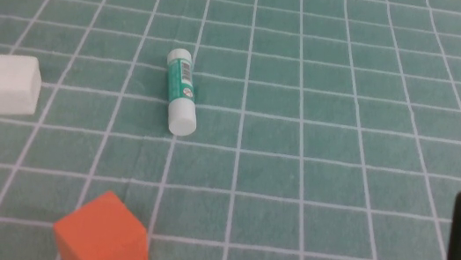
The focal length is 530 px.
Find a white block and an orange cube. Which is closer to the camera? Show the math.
White block: pixel (18, 84), depth ≈ 38.6 cm
Orange cube: pixel (99, 241), depth ≈ 29.3 cm
Depths: 29.3 < 38.6
Closer to the camera: orange cube
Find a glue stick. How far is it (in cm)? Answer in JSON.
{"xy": [180, 92], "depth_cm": 41.9}
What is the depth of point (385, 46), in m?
0.553
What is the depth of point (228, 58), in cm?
49.5
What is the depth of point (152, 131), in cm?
40.9
